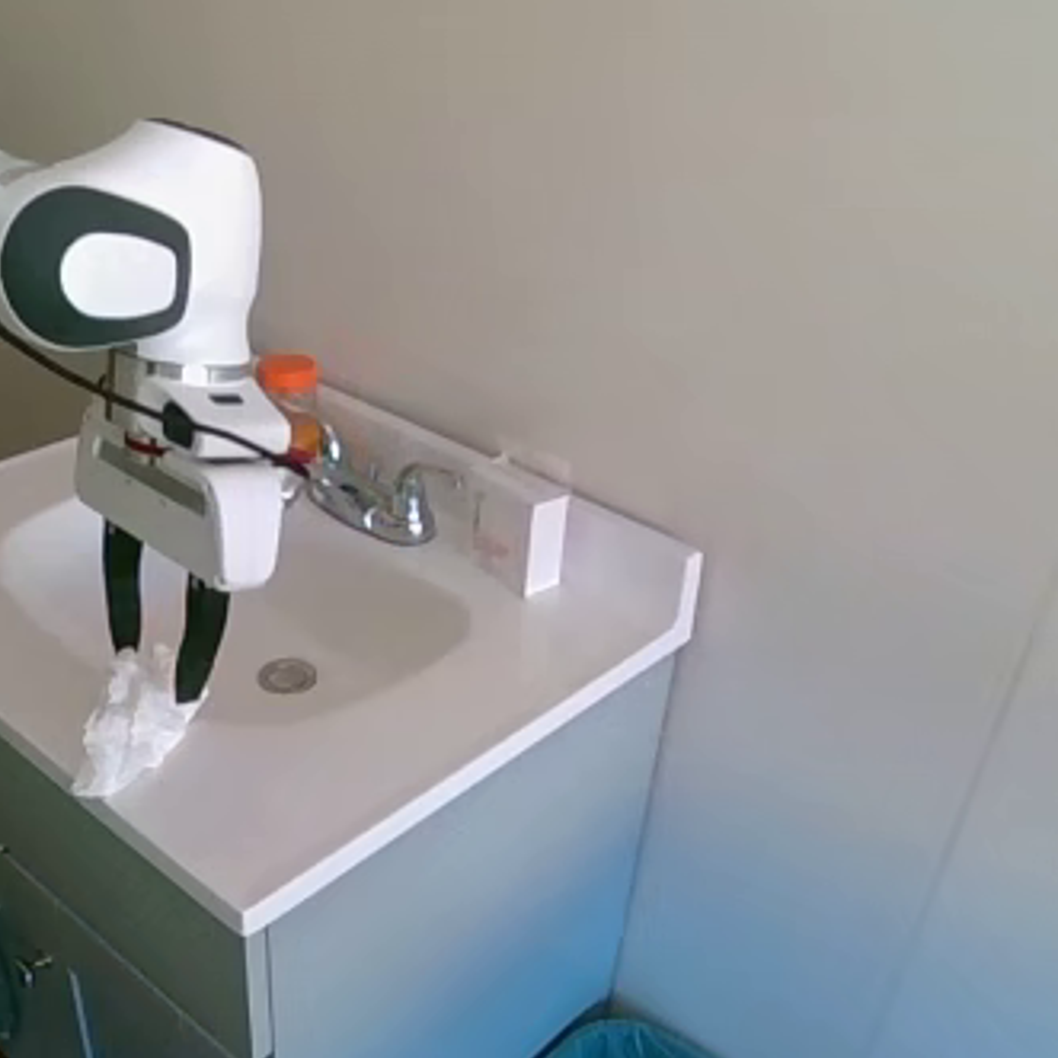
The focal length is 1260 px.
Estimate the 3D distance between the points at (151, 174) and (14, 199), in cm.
7.9
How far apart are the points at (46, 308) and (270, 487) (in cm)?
16.2
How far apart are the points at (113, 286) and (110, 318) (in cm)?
1.7
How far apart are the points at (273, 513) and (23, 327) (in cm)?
17.4
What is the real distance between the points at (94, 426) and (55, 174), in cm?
20.6
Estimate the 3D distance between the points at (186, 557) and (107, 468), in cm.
11.1
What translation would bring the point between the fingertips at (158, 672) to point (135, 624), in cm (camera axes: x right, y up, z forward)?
-2.0, 3.4, 2.2
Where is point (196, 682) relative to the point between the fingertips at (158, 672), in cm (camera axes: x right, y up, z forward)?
3.3, -0.7, -3.7
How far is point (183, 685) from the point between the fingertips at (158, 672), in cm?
5.1
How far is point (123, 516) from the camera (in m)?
0.84
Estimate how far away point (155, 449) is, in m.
0.78
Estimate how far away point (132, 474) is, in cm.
82.3
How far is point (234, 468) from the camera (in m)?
0.75
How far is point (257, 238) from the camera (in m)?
0.76
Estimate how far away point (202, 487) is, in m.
0.77
